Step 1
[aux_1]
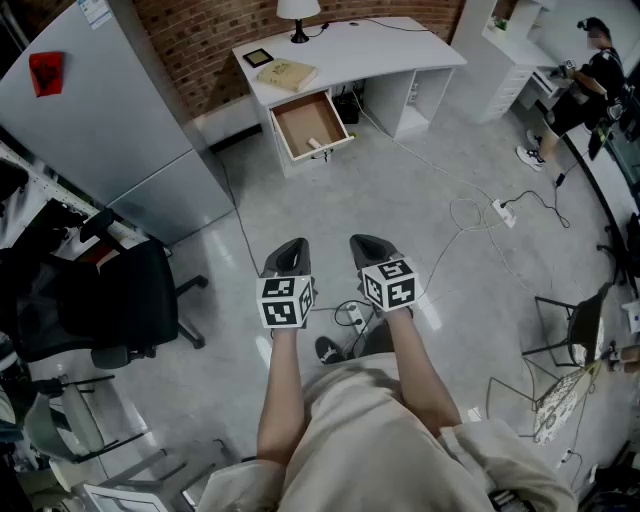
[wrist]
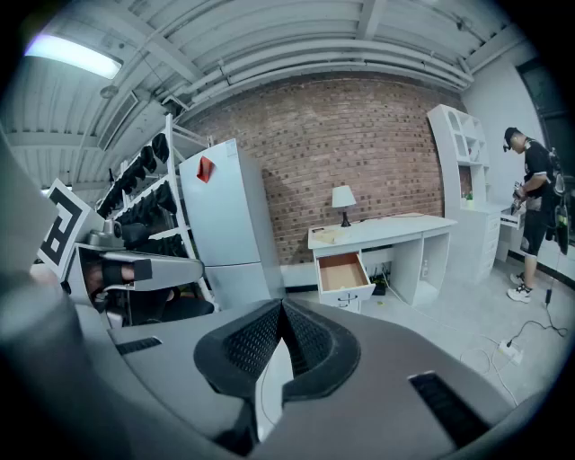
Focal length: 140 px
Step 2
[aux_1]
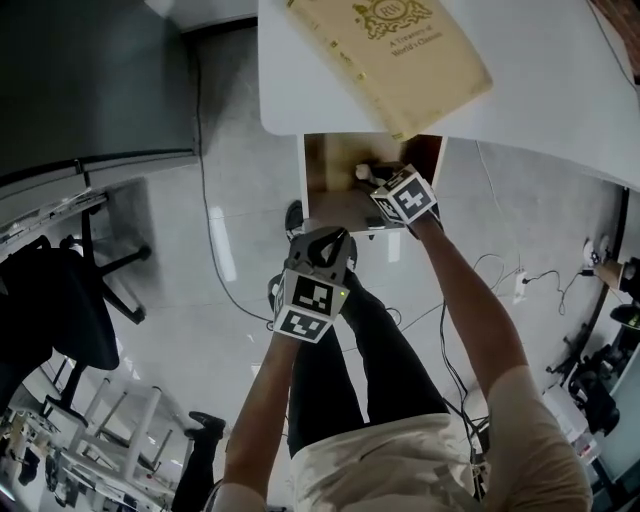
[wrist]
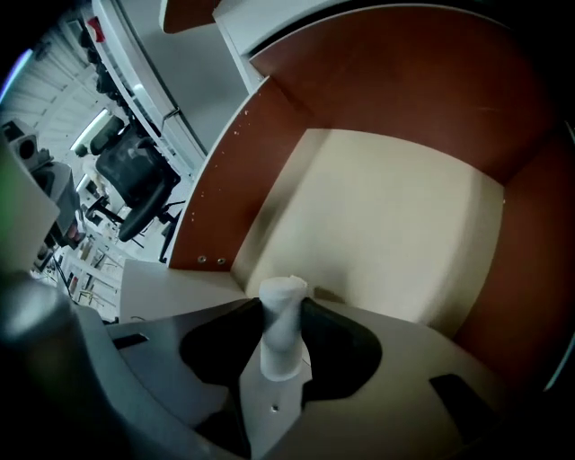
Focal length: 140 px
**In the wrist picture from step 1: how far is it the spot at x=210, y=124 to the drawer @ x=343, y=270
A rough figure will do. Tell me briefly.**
Around 213 centimeters.

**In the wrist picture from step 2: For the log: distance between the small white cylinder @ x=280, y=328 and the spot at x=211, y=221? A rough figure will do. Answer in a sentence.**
They're about 14 centimeters apart.

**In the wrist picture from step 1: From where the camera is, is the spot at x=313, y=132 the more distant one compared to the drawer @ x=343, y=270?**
yes

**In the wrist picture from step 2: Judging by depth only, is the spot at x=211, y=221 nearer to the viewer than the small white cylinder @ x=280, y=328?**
no

